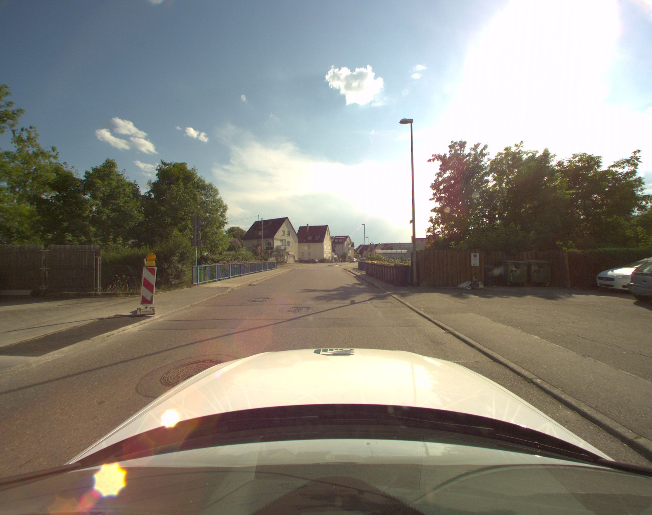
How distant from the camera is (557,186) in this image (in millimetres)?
17817

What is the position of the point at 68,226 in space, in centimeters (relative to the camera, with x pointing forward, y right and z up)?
(1705, -1832, 203)

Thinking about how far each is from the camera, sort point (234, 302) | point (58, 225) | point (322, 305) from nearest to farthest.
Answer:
point (322, 305) < point (234, 302) < point (58, 225)

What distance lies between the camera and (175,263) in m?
12.3

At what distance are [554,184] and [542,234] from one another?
388 cm

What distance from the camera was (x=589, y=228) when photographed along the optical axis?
2207 cm

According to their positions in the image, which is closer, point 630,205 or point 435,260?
point 435,260

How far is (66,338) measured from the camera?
4.94m

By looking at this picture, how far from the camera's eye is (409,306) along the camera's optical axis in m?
7.55

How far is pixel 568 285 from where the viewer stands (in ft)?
37.4

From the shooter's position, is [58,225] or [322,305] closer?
[322,305]

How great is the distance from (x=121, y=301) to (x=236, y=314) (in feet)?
16.2

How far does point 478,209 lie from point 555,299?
51.8ft

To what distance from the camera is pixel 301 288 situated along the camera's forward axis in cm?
1203

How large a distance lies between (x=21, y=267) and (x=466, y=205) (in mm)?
27195

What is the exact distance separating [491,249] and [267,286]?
40.8 feet

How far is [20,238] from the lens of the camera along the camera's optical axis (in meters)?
23.6

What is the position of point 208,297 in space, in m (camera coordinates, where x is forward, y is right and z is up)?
(9.83, -4.94, -1.64)

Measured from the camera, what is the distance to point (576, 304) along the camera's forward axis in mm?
7858

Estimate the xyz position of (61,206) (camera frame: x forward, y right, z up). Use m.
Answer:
(15.06, -16.60, 3.02)

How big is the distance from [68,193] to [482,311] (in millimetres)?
23056

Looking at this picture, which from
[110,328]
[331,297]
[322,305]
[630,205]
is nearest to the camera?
[110,328]
